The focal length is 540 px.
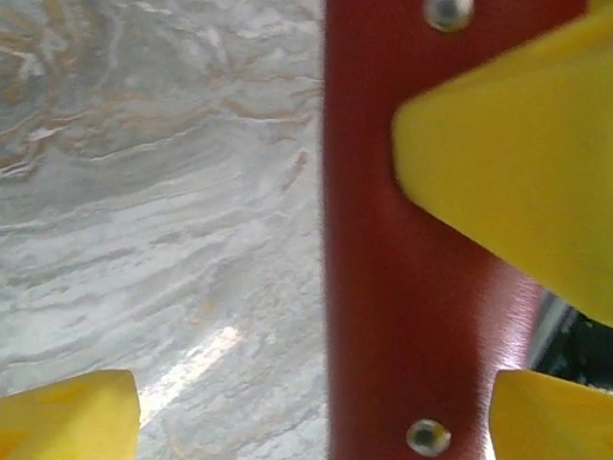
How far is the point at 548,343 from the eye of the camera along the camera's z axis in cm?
43.8

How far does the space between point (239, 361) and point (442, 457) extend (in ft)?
0.481

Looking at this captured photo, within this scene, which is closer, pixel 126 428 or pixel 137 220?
pixel 126 428

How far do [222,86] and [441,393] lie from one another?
173 mm

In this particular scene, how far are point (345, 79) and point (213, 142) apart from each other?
0.148 metres

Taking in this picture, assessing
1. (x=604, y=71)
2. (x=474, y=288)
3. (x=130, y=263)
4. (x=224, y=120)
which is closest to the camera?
(x=604, y=71)

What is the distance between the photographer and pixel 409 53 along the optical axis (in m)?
0.082

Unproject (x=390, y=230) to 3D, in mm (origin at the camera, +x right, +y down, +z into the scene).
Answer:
(14, 0, 90)

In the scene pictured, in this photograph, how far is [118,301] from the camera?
19.9 centimetres

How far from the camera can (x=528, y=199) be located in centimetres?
6.6

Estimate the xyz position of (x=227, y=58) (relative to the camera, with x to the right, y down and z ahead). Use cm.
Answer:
(-3.5, -7.5, 23.3)

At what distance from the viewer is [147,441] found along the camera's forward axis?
0.206 meters

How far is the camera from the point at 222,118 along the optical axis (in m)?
0.231

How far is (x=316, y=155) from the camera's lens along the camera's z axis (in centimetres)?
27.0

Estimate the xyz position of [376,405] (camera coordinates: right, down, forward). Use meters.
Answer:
(0.013, 0.032, 0.101)

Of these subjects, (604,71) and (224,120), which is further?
(224,120)

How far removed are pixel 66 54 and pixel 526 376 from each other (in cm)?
17.7

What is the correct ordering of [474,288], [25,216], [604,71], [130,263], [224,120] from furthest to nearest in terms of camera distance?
[224,120] > [130,263] > [25,216] > [474,288] > [604,71]

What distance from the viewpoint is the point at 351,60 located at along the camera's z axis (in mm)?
86

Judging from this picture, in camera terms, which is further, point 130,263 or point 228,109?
point 228,109

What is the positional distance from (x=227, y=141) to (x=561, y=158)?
18.6 cm

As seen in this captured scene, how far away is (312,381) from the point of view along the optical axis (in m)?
0.265

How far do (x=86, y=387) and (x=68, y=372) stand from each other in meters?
0.118
